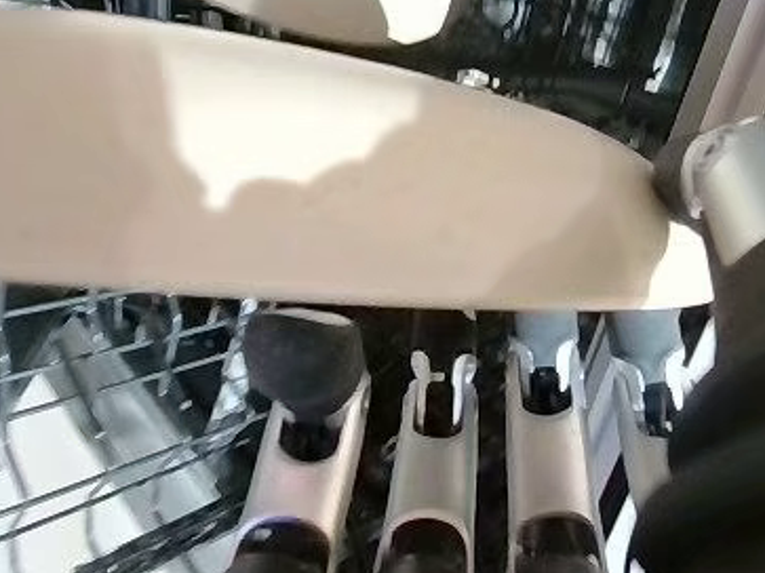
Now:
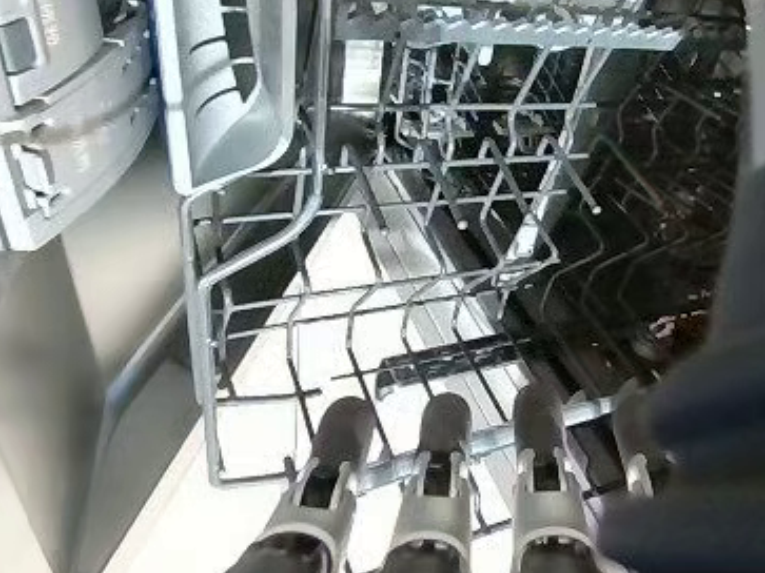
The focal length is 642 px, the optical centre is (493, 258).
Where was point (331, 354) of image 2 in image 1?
out of view
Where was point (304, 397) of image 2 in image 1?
out of view
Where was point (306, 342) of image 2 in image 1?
out of view
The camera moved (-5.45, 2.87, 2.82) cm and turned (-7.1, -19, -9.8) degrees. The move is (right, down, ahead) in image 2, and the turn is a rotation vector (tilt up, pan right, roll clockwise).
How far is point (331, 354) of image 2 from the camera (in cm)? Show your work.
In image 1: out of view, so can't triangulate
Depth ≈ 37.2 cm
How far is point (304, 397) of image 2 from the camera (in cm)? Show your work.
In image 1: out of view, so can't triangulate
Depth ≈ 35.5 cm
